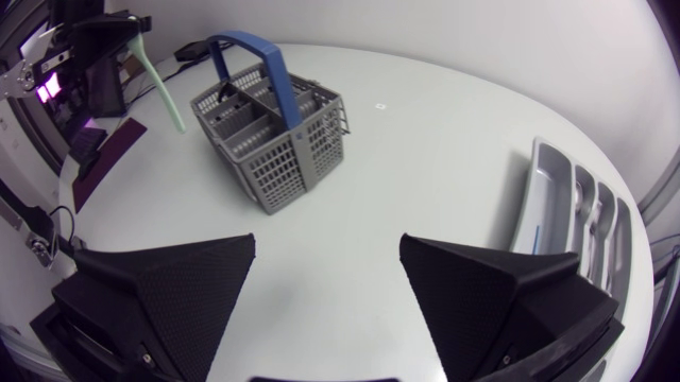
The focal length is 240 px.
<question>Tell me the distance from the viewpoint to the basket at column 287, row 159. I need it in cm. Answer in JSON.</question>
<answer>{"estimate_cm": 27.9}</answer>
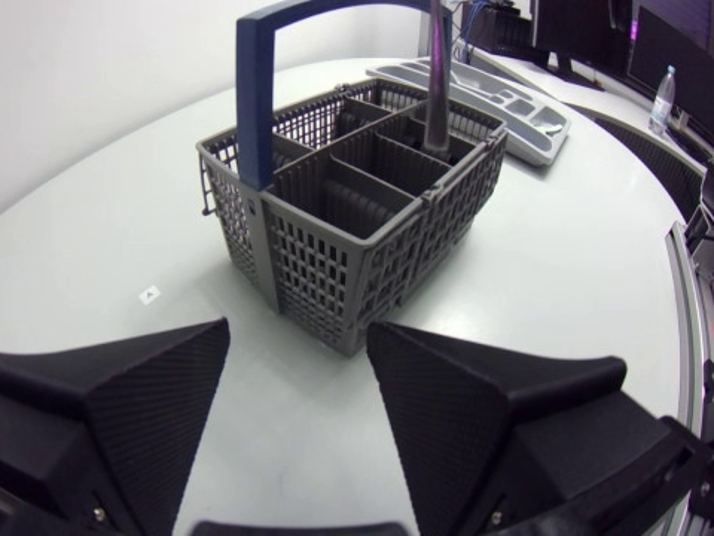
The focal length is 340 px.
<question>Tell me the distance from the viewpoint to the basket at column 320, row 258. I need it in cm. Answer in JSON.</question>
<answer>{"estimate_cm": 17.1}</answer>
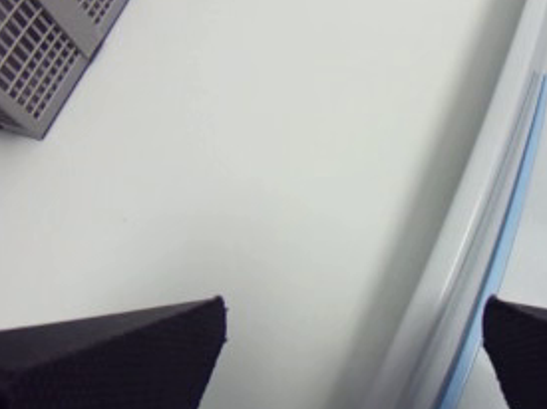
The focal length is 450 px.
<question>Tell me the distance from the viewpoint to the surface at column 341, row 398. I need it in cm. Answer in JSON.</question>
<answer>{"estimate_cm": 16.5}</answer>
